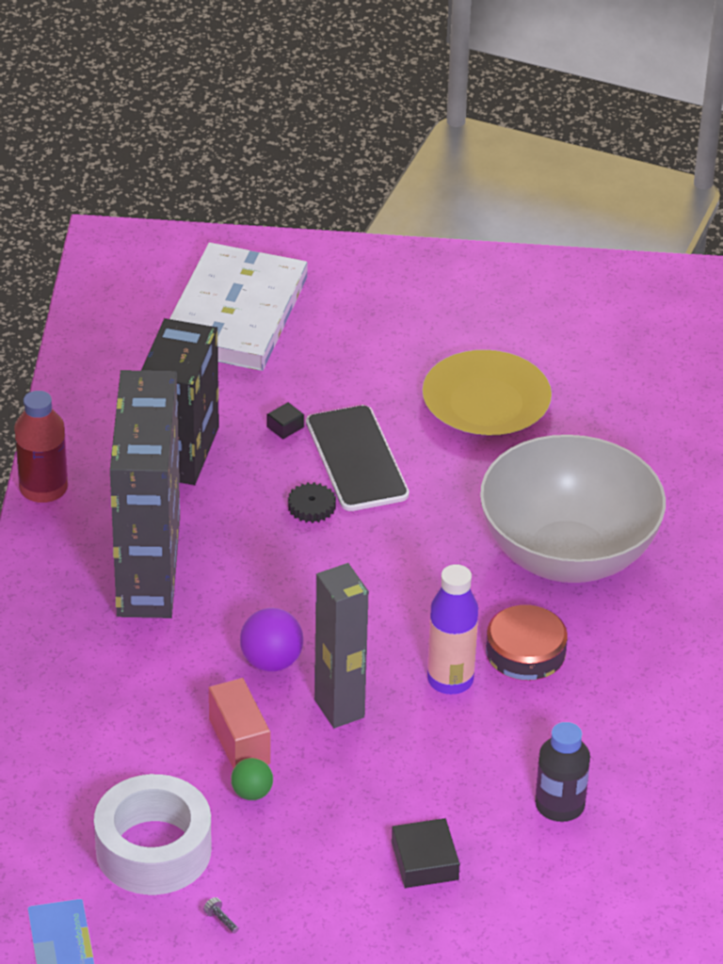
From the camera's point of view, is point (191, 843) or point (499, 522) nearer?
point (191, 843)

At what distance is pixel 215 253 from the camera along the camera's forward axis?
12.242 ft

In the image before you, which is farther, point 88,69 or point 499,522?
point 88,69

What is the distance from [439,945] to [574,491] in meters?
0.643

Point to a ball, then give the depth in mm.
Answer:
[251, 779], 3099 mm

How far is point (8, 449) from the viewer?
4.712 m

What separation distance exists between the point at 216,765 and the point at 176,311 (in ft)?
2.283

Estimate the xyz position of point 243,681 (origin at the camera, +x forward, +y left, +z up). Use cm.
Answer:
(317.8, 12.1, -20.3)

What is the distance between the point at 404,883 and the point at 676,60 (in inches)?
66.41

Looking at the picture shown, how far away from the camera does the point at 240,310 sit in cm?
365.5

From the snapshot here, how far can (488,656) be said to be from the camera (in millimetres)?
3270

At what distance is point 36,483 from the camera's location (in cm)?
342.1

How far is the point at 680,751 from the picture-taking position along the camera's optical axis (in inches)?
125.52

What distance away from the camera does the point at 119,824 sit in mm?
3075

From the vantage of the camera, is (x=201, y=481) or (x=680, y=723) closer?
(x=680, y=723)

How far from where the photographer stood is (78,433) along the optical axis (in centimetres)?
352.6

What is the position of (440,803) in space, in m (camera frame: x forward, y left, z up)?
(3.130, -0.079, -0.324)

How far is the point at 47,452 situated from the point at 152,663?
0.284m
